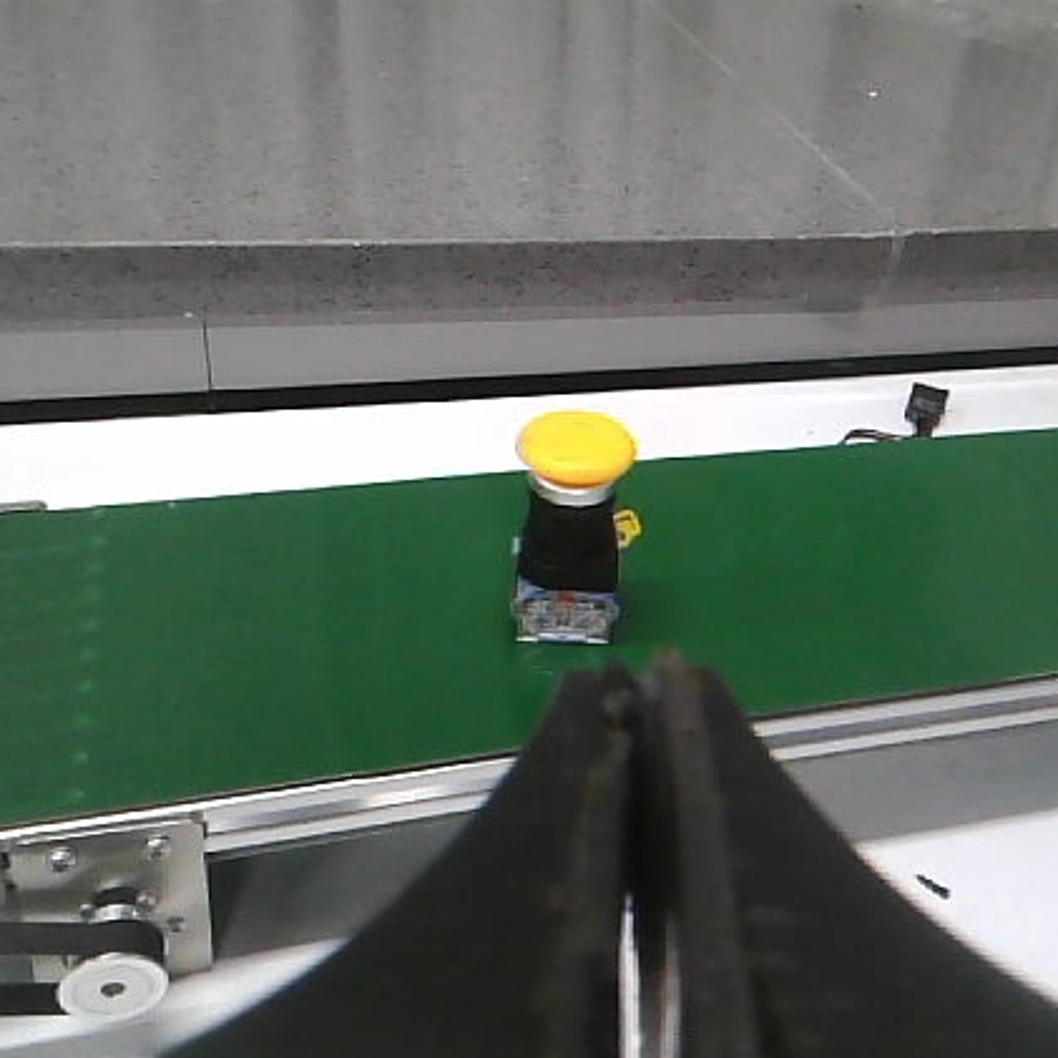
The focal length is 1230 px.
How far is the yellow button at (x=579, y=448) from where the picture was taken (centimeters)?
I'd estimate 40.3 centimeters.
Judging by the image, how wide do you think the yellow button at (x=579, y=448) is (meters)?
I'd put it at 0.038 meters.
